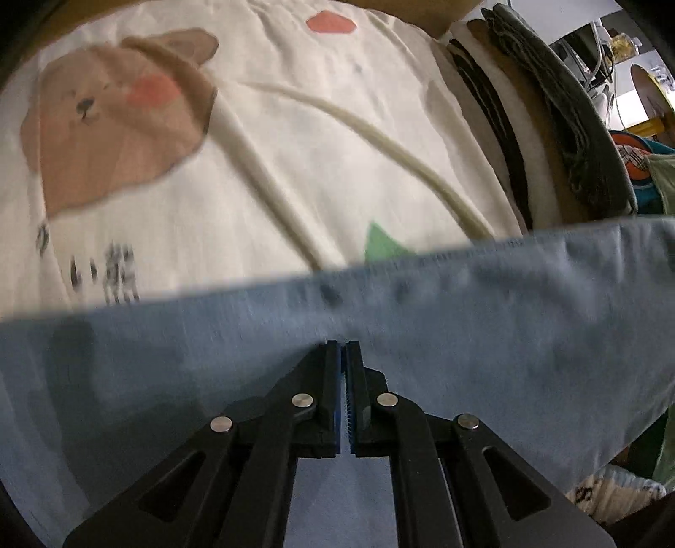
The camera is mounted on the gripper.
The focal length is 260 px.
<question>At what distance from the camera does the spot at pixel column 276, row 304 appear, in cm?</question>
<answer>Roughly 12.5 cm from the viewpoint.</answer>
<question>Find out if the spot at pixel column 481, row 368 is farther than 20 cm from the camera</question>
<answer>no</answer>
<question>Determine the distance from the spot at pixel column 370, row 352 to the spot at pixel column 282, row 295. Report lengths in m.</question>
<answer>Estimated: 0.056 m.</answer>
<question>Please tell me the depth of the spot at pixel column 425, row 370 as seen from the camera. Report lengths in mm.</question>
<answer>The depth is 144 mm.</answer>
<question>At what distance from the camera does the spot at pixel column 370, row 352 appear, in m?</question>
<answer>I'd say 0.137 m.</answer>
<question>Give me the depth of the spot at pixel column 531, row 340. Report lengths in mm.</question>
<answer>Maybe 158 mm.</answer>
